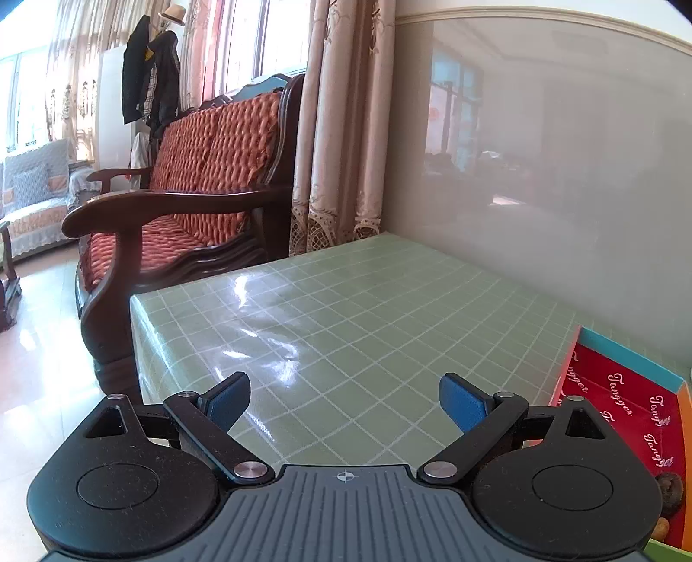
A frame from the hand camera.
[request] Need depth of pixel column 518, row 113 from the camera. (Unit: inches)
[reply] 18.3 in.
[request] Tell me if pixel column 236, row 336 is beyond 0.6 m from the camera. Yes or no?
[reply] No.
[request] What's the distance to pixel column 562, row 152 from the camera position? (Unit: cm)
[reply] 43.1 cm.
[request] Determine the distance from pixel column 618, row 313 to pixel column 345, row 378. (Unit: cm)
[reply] 50.0 cm.
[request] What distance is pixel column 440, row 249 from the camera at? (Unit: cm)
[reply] 67.2 cm.
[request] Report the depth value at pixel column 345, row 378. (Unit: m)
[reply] 0.286 m.
